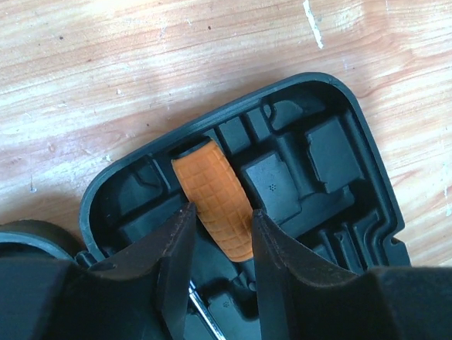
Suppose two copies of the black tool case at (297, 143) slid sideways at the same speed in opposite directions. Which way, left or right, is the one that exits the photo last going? left
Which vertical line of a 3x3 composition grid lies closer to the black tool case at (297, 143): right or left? right
